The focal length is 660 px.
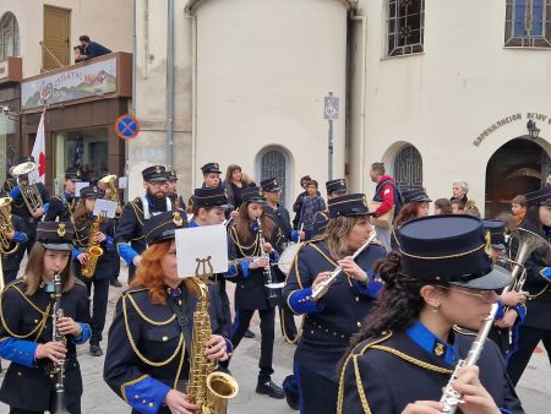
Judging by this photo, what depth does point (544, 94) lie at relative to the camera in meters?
15.3

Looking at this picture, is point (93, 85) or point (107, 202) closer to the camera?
point (107, 202)

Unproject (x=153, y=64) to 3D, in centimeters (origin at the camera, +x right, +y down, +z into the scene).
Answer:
(-353, -413, 1881)

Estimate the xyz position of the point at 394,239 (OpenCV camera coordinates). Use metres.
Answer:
(0.43, 0.12, 2.39)

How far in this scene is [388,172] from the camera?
17.3 m

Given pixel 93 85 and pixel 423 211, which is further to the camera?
pixel 93 85

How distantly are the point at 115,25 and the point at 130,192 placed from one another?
10.5 m

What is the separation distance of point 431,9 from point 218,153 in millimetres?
6532

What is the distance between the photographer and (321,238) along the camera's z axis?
4.89 m

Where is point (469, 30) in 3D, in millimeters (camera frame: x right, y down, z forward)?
(4517, -4126, 15303)

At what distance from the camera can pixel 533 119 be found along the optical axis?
50.2 feet

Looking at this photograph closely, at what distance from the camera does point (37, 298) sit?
4251 mm

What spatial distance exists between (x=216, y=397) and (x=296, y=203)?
1015 centimetres

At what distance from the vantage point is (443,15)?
15504mm

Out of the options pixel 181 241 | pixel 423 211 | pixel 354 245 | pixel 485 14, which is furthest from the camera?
pixel 485 14

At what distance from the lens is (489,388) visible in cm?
228

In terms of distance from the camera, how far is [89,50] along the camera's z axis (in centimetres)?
2141

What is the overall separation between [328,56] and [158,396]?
15231mm

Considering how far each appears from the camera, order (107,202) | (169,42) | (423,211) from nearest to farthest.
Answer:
(423,211) → (107,202) → (169,42)

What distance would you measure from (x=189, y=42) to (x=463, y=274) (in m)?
17.8

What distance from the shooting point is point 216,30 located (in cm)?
1768

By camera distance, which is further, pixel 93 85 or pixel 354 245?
pixel 93 85

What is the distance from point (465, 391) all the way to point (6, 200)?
680 cm
